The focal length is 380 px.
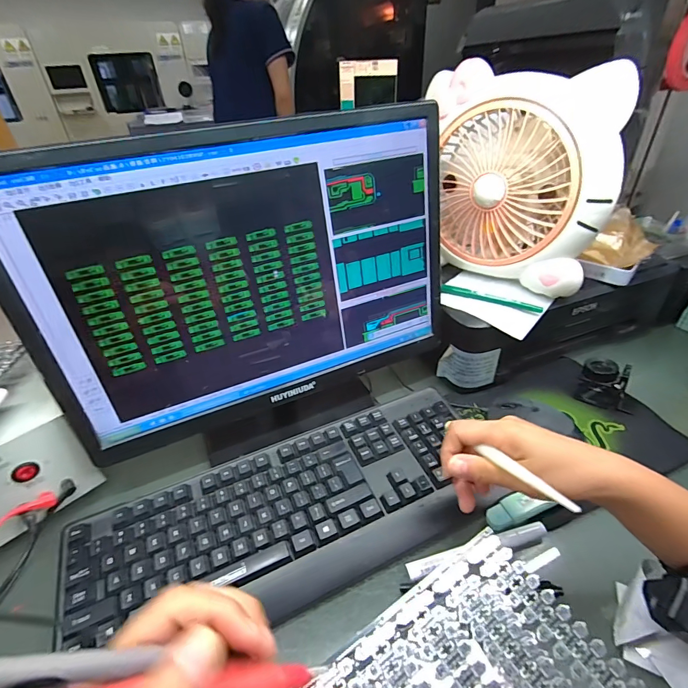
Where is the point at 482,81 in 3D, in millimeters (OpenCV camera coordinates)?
(165, -312, 458)

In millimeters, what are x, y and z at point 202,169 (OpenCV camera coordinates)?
(-126, -156, 343)

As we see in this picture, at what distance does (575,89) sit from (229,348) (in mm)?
619

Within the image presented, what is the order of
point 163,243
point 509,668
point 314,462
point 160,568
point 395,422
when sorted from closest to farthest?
1. point 509,668
2. point 160,568
3. point 314,462
4. point 395,422
5. point 163,243

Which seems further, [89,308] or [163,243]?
[163,243]

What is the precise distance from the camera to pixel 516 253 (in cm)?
50.4

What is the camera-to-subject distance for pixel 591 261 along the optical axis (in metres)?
0.55

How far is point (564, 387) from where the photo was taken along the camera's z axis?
0.55 m

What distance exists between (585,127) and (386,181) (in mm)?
219

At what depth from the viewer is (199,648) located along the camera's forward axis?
5.99 inches

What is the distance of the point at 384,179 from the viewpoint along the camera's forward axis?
1.546ft

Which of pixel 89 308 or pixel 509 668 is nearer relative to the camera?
pixel 509 668

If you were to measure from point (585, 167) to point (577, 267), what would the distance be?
4.53 inches

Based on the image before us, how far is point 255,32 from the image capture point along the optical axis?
1.51 m

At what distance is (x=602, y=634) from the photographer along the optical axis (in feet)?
1.04

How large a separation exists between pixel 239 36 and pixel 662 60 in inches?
59.48

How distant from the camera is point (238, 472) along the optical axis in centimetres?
41.4

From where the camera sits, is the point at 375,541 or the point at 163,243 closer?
the point at 375,541

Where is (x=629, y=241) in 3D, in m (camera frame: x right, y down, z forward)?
(0.409, -0.146, 0.551)

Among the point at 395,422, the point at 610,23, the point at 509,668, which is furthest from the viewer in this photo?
the point at 610,23

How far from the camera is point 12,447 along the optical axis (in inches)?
14.52

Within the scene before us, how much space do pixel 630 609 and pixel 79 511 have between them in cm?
53.3

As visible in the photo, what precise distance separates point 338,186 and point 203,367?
1.450 ft
